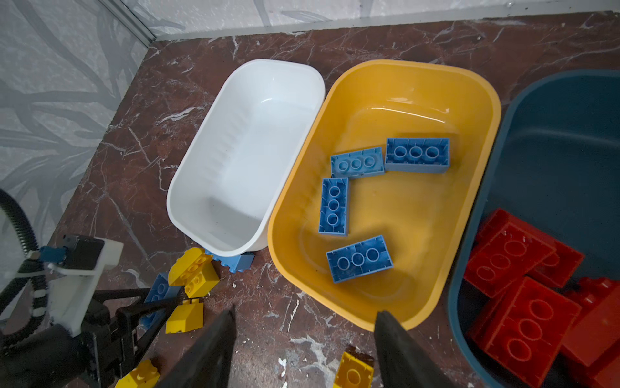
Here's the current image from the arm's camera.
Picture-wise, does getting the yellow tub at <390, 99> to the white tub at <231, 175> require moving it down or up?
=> down
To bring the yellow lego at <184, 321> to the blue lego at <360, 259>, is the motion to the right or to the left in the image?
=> right
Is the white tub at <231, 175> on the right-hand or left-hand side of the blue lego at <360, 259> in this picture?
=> left
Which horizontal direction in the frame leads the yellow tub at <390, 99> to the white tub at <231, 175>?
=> left
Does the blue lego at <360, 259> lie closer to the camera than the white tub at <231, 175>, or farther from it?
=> closer
